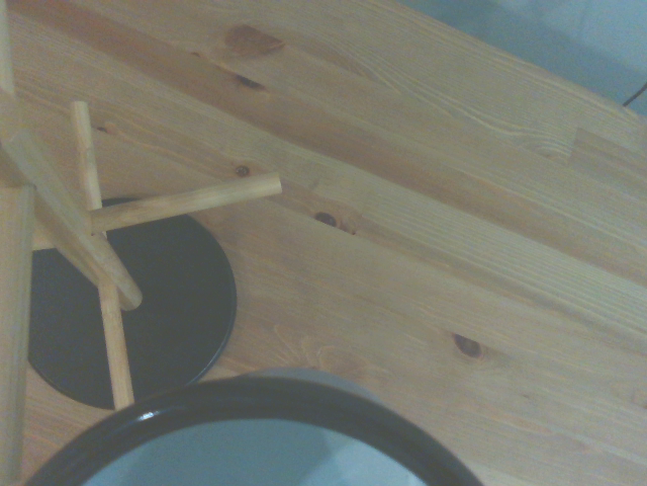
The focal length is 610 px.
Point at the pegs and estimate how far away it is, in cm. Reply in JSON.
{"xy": [182, 203], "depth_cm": 25.6}
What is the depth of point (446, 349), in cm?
51.1
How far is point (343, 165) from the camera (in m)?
0.529
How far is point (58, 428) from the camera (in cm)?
43.8
